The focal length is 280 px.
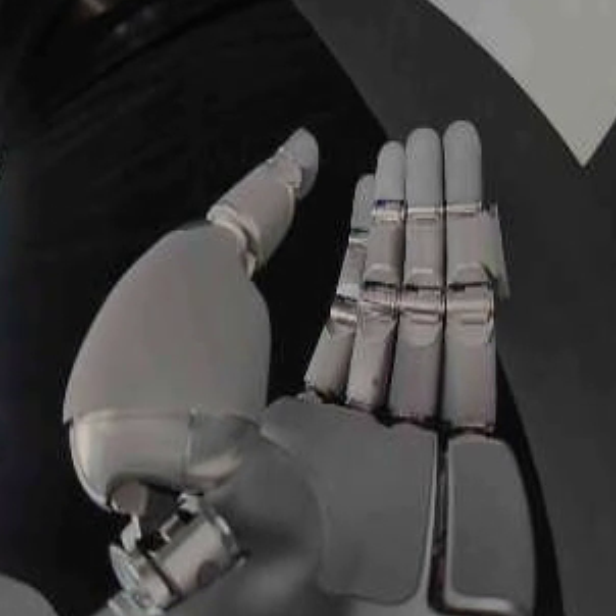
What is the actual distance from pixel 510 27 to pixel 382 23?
20.2 cm

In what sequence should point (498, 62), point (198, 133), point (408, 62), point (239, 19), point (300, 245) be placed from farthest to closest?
point (239, 19) → point (198, 133) → point (300, 245) → point (408, 62) → point (498, 62)

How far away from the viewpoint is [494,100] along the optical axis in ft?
0.563

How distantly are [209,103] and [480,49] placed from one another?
99.2 cm

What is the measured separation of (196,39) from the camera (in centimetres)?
104.3

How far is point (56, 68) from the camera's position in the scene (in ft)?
2.968

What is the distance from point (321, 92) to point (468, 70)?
81.0 cm

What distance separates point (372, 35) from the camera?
0.296 metres

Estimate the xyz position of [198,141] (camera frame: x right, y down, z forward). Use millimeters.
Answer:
(-370, -441, 821)

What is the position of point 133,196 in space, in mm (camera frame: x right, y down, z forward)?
(-579, -276, 777)

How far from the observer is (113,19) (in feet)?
2.942

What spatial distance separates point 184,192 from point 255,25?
0.867 m

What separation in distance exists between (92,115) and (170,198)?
0.802m

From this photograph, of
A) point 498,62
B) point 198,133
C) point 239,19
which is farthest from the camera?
point 239,19

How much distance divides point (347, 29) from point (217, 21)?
125.1 cm

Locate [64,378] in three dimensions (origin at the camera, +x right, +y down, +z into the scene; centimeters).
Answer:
(-69.4, 20.0, 62.0)

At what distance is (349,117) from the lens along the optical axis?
0.813 m

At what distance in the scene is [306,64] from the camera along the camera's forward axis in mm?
910

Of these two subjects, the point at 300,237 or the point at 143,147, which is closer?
the point at 300,237

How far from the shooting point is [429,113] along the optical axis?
0.864 feet

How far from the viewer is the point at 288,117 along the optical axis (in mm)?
825

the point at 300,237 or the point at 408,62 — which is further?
the point at 300,237

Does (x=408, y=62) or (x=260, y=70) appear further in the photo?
(x=260, y=70)
